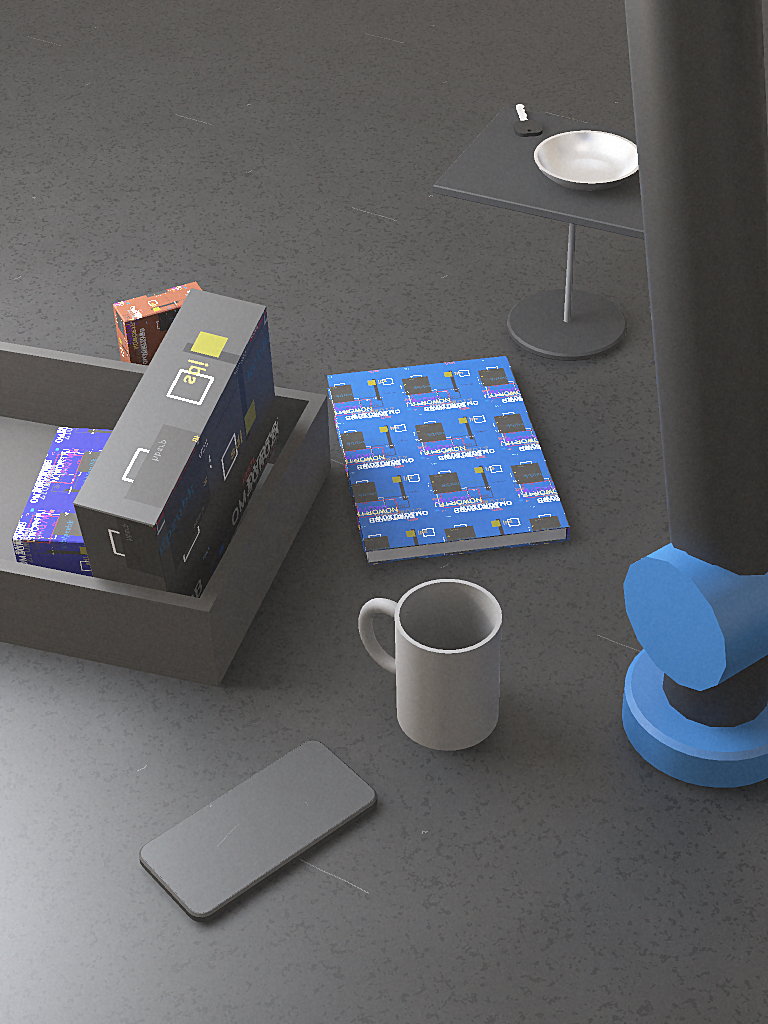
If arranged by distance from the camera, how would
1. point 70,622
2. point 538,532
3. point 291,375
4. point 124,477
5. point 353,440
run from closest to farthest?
point 124,477 < point 70,622 < point 538,532 < point 353,440 < point 291,375

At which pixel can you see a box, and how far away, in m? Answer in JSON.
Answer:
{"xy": [184, 451], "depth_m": 1.139}

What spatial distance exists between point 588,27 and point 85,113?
617 millimetres

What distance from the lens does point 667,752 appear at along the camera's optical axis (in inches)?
43.73

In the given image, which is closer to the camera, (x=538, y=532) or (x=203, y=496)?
(x=203, y=496)

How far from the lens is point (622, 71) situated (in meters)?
1.93

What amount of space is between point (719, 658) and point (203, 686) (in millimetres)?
378

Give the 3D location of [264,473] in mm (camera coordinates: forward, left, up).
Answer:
(1379, 99, 32)

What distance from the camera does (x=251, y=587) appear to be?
1234 mm

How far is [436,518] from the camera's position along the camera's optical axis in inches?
51.69

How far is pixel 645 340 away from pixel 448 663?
53.3cm

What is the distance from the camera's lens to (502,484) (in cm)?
134.3

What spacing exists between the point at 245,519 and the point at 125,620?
0.381 feet

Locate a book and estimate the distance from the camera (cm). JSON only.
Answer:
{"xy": [443, 461], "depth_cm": 136.7}

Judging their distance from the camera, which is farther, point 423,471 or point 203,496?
point 423,471

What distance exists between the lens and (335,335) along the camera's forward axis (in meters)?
1.53

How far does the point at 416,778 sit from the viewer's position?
3.708 ft

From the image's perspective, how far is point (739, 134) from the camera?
90.0 cm

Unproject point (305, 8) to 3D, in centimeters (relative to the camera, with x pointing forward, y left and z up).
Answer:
(208.5, 9.8, 62.8)
